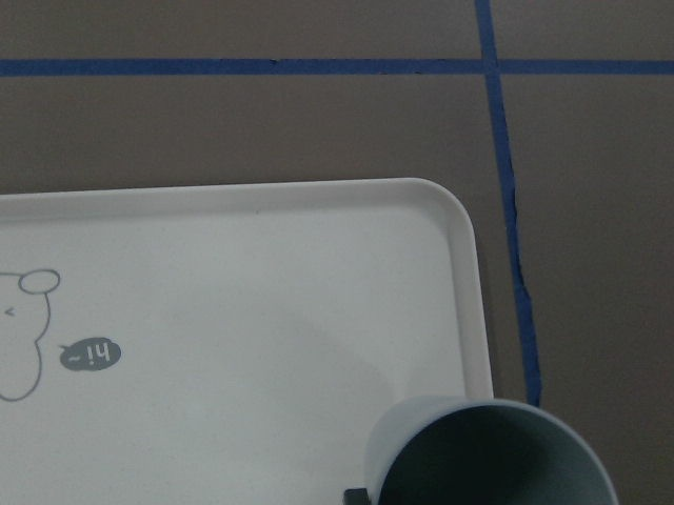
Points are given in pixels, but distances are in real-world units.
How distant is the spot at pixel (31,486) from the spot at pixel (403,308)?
20.4 cm
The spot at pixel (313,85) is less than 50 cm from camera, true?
yes
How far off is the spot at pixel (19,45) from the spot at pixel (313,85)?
16.1 cm
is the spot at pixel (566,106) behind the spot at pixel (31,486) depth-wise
yes
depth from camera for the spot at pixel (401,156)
28.7 cm
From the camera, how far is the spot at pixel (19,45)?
26.4 cm
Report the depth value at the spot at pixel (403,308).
27.2 cm
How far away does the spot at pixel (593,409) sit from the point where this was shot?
28.0 cm
